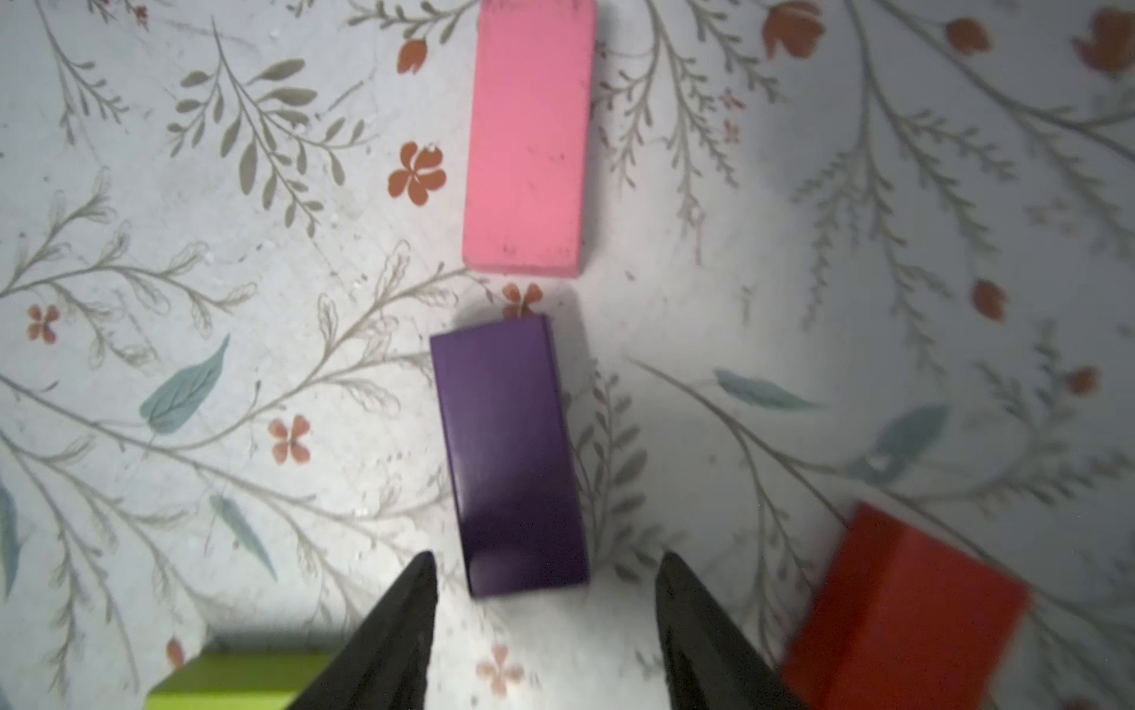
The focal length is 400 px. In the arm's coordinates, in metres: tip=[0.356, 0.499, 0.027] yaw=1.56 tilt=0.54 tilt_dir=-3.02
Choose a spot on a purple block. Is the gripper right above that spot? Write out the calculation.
Purple block: pixel (513, 458)
Where the gripper would land: (552, 575)
Error right in the image ≈ -0.009 m
Error up in the image ≈ 0.027 m
Image right, in the arm's axes = (cos(yaw), sin(yaw)) = (cos(1.56), sin(1.56)) = (0.011, 1.000)
Image up, in the arm's axes = (-sin(yaw), cos(yaw)) = (-1.000, 0.011)
Move = error right * image right + error up * image up = -0.009 * (0.011, 1.000) + 0.027 * (-1.000, 0.011) = (-0.027, -0.009) m
New position = tip + move = (0.356, 0.499) + (-0.027, -0.009) = (0.329, 0.490) m
Distance to move = sqrt((-0.027)^2 + (-0.009)^2) = 0.028 m
Lined up (within 0.02 m)? 0.028 >= 0.02, so no
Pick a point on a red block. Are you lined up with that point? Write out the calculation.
Red block: pixel (903, 608)
Where the gripper would land: (552, 575)
Error right in the image ≈ 0.075 m
Error up in the image ≈ -0.001 m
Image right, in the arm's axes = (cos(yaw), sin(yaw)) = (cos(1.56), sin(1.56)) = (0.011, 1.000)
Image up, in the arm's axes = (-sin(yaw), cos(yaw)) = (-1.000, 0.011)
Move = error right * image right + error up * image up = 0.075 * (0.011, 1.000) + (-0.001) * (-1.000, 0.011) = (0.002, 0.075) m
New position = tip + move = (0.356, 0.499) + (0.002, 0.075) = (0.358, 0.574) m
Distance to move = sqrt(0.002^2 + 0.075^2) = 0.075 m
Lined up (within 0.02 m)? 0.075 >= 0.02, so no
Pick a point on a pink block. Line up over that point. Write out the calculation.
Pink block: pixel (527, 134)
Where the gripper would land: (552, 575)
Error right in the image ≈ -0.006 m
Error up in the image ≈ 0.096 m
Image right, in the arm's axes = (cos(yaw), sin(yaw)) = (cos(1.56), sin(1.56)) = (0.011, 1.000)
Image up, in the arm's axes = (-sin(yaw), cos(yaw)) = (-1.000, 0.011)
Move = error right * image right + error up * image up = -0.006 * (0.011, 1.000) + 0.096 * (-1.000, 0.011) = (-0.096, -0.005) m
New position = tip + move = (0.356, 0.499) + (-0.096, -0.005) = (0.260, 0.494) m
Distance to move = sqrt((-0.096)^2 + (-0.005)^2) = 0.096 m
Lined up already (within 0.02 m)? 0.096 >= 0.02, so no
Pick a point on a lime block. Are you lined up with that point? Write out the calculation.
Lime block: pixel (239, 683)
Where the gripper would land: (552, 575)
Error right in the image ≈ -0.080 m
Error up in the image ≈ -0.030 m
Image right, in the arm's axes = (cos(yaw), sin(yaw)) = (cos(1.56), sin(1.56)) = (0.011, 1.000)
Image up, in the arm's axes = (-sin(yaw), cos(yaw)) = (-1.000, 0.011)
Move = error right * image right + error up * image up = -0.080 * (0.011, 1.000) + (-0.030) * (-1.000, 0.011) = (0.029, -0.080) m
New position = tip + move = (0.356, 0.499) + (0.029, -0.080) = (0.385, 0.419) m
Distance to move = sqrt(0.029^2 + (-0.080)^2) = 0.085 m
Lined up (within 0.02 m)? 0.085 >= 0.02, so no
